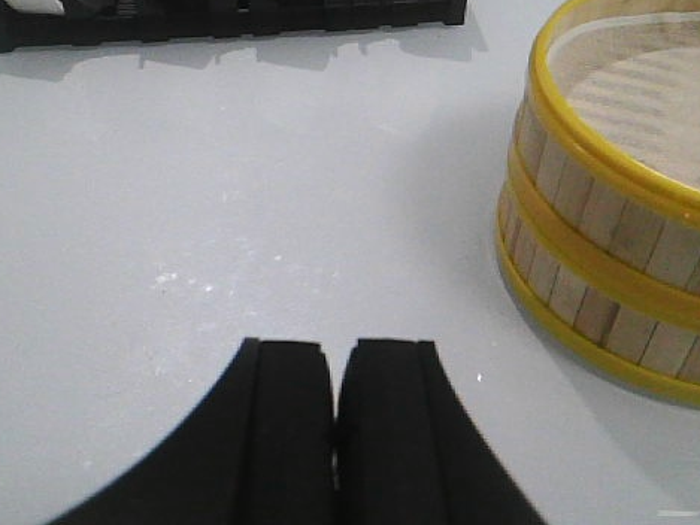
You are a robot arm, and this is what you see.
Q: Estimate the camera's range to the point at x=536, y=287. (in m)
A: about 0.402 m
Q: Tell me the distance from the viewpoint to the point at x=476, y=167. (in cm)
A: about 50.3 cm
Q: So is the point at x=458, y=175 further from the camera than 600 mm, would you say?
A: no
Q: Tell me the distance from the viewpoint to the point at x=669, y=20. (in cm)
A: about 43.7 cm
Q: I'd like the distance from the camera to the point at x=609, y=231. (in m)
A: about 0.334 m
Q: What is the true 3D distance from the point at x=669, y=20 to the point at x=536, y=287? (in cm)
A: about 18.4 cm
